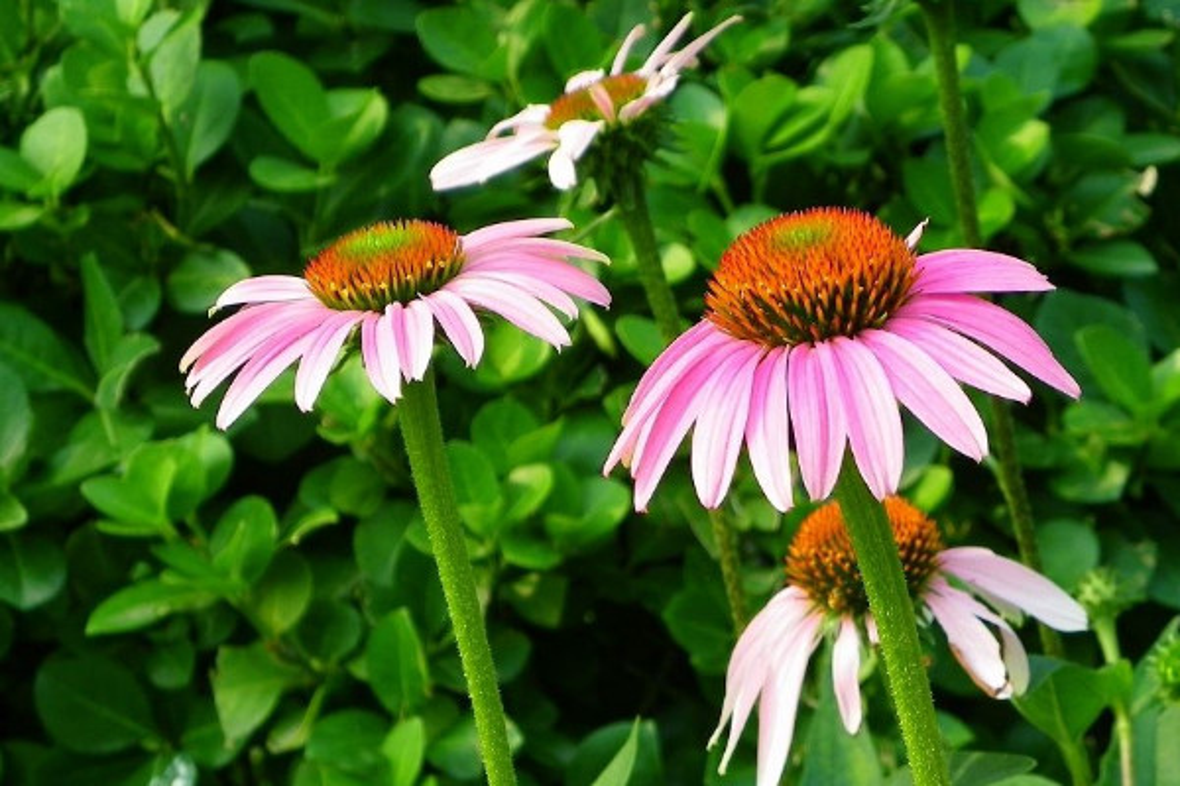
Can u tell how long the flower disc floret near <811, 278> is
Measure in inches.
1.3 in.

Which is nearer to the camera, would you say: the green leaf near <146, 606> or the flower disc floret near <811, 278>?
The flower disc floret.

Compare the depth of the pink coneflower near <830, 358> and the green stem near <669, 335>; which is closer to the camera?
The pink coneflower.

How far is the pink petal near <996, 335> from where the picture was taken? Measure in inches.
16.4 in.

